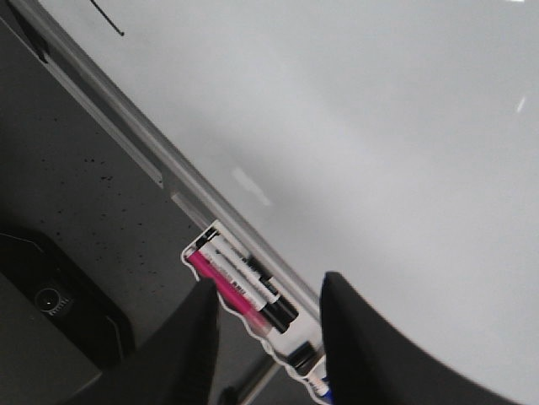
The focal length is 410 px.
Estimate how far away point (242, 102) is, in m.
0.28
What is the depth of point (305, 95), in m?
0.26
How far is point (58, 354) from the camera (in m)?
0.79
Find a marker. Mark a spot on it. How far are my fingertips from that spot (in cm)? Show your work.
Where the fingertips would meet: at (275, 305), depth ≈ 11.7 cm
Marker: at (232, 297), depth ≈ 47.6 cm
Forward = object depth - fingertip depth = 47.6 - 11.7 = 35.9 cm
Right of the fingertips ≈ -4.7 cm
Down from the fingertips ≈ 8.8 cm
Total distance = √(forward² + right² + down²) = √(35.9² + (-4.7)² + 8.8²) = 37.3 cm
